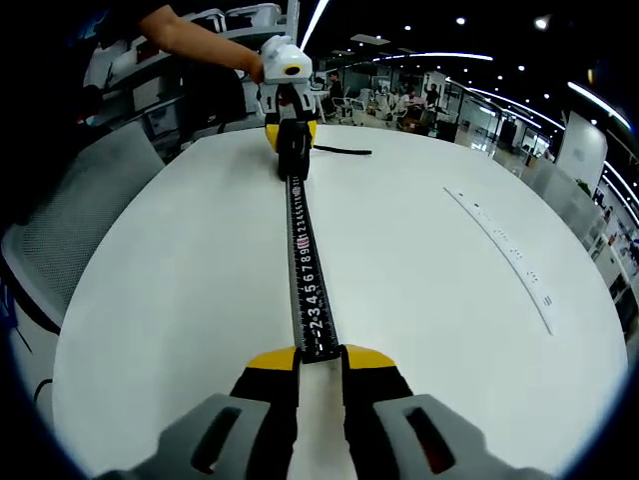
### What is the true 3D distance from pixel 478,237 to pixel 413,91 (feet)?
20.6 ft.

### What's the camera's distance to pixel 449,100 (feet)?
12.6 ft.

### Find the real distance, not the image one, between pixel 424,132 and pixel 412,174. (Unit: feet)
15.3 ft.

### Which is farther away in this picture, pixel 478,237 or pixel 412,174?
Pixel 412,174.

